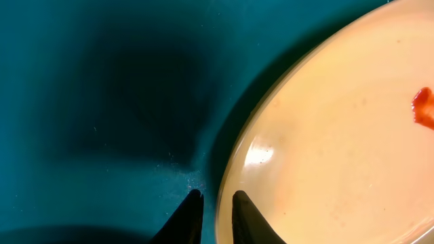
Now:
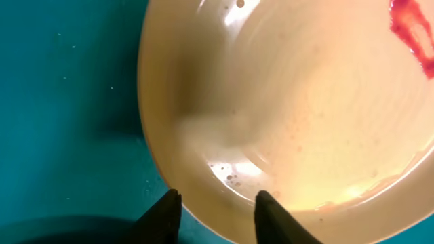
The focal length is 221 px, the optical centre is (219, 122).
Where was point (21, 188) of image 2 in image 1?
out of view
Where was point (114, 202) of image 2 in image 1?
[63, 210]
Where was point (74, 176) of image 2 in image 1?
[4, 187]
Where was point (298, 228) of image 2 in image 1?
on the gripper
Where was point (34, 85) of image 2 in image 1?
out of view
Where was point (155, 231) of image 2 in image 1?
on the gripper
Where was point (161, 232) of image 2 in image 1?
on the gripper
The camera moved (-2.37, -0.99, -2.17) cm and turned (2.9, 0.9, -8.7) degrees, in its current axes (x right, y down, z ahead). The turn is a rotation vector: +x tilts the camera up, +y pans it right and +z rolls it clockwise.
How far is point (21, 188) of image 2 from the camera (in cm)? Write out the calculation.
Same point in image 1: out of view, so can't triangulate
Depth by eye ~ 11.3 cm
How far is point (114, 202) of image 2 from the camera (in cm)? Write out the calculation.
Same point in image 1: (63, 210)
Lens distortion: small
With the camera's turn undone = (63, 210) rotated by (-2.9, -0.9, 8.7) degrees = (42, 198)
Shift in x = 42 - 114 = -72 px
Pixels from centre = 42 - 219 = -177 px
Depth = (focal length * move right - pixels from centre * move ahead) / shift = (221 * (-2.37) - (-177) * (-2.17)) / (-72) = (-523.77 - 384.09) / (-72) = -907.86 / (-72) = 12.6 cm
